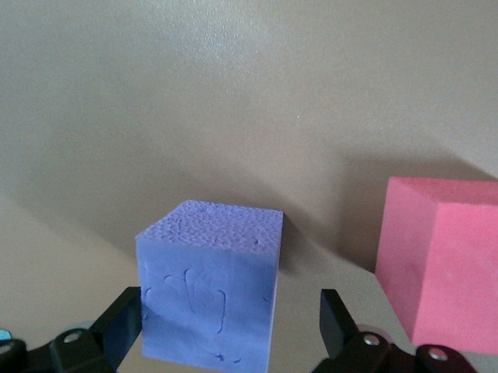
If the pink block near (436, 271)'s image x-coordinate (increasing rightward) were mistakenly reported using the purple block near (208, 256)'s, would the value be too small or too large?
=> too small
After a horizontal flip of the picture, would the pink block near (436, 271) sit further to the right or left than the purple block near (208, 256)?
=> left
